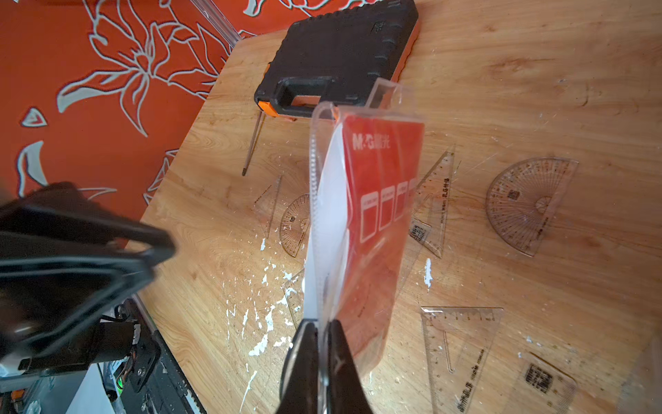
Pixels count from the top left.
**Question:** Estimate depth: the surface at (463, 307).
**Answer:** 22.9 cm

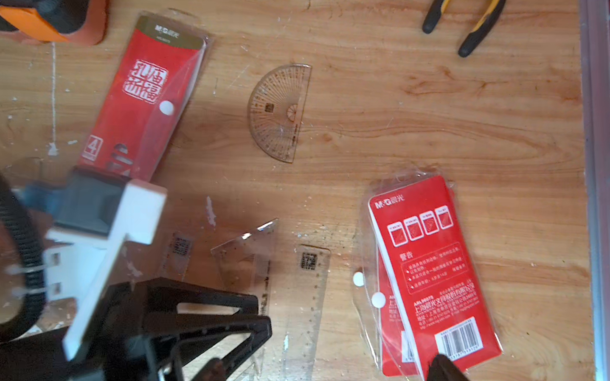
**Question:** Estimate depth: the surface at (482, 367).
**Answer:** 24.6 cm

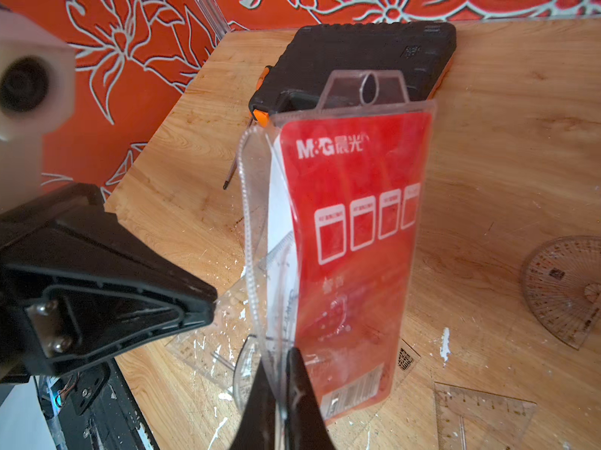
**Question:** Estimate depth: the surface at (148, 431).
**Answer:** 33.5 cm

